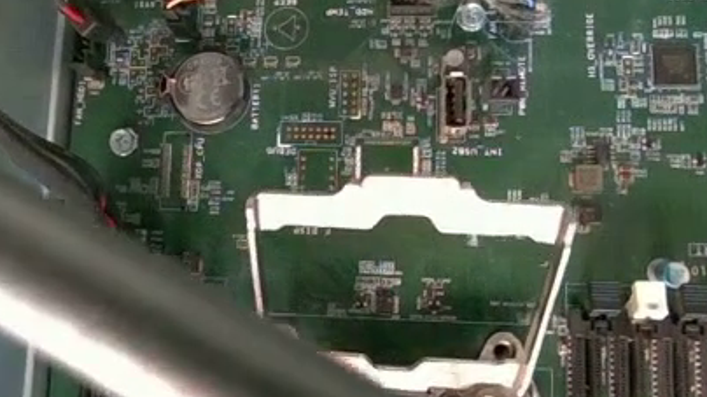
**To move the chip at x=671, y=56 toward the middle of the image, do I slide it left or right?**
Left

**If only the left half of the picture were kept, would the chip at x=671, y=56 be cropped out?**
Yes

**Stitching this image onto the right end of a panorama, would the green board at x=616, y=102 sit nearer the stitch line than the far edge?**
No

